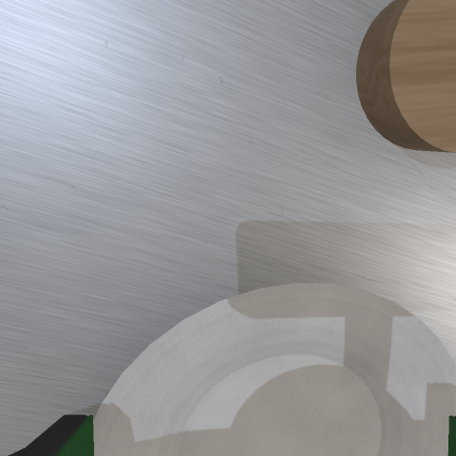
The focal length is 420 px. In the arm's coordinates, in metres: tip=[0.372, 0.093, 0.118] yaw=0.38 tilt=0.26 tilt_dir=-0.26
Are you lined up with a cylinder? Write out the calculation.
Cylinder: at (452, 71)
Where the gripper would land: (251, 383)
Error right in the picture ≈ 0.060 m
Error up in the picture ≈ 0.114 m
Picture right, in the arm's axes = (cos(yaw), sin(yaw)) = (cos(0.38), sin(0.38)) = (0.929, 0.371)
Picture up, in the arm's axes = (-sin(yaw), cos(yaw)) = (-0.371, 0.929)
Move = error right · picture right + error up · picture up = 0.060 · (0.929, 0.371) + 0.114 · (-0.371, 0.929) = (0.013, 0.128) m
New position = tip + move = (0.372, 0.093) + (0.013, 0.128) = (0.385, 0.221) m
Distance to move = √(0.013² + 0.128²) = 0.129 m
Lined up (within 0.02 m)? 0.129 ≥ 0.02, so no
